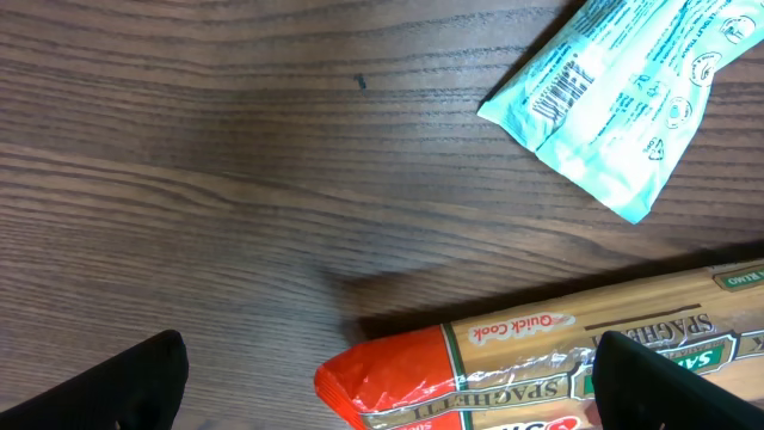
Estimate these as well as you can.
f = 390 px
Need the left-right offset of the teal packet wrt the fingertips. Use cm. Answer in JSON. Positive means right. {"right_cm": 9.8}
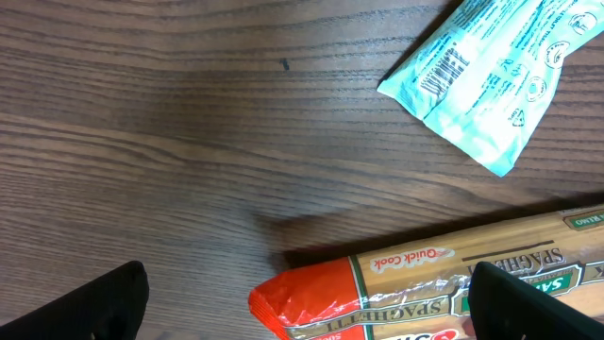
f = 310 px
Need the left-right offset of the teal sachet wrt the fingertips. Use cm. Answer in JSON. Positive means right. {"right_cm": 10.3}
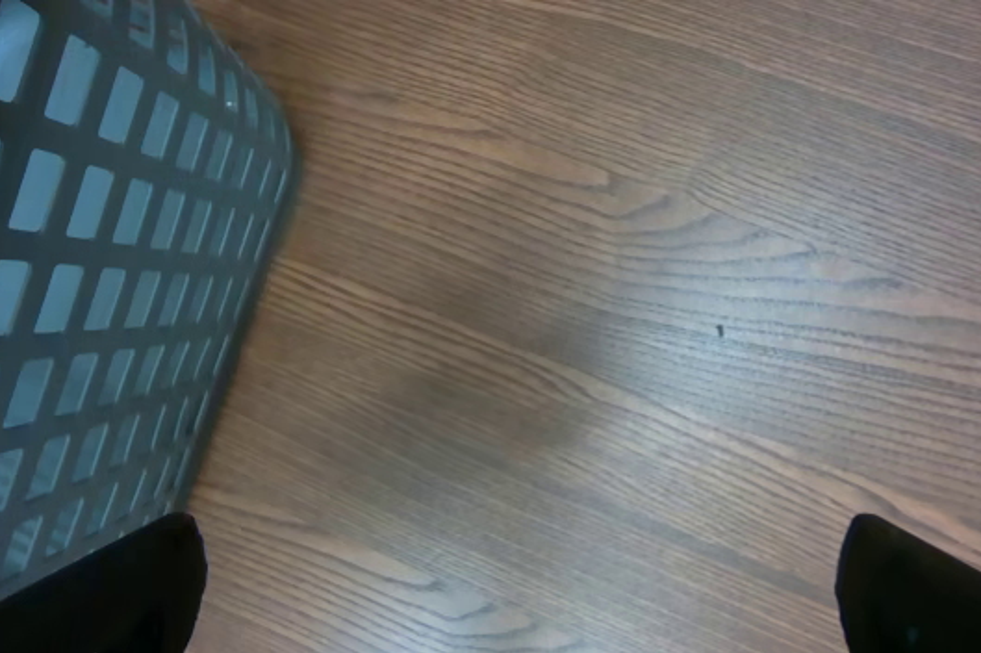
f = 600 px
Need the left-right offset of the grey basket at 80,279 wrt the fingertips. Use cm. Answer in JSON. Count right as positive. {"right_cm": -16.5}
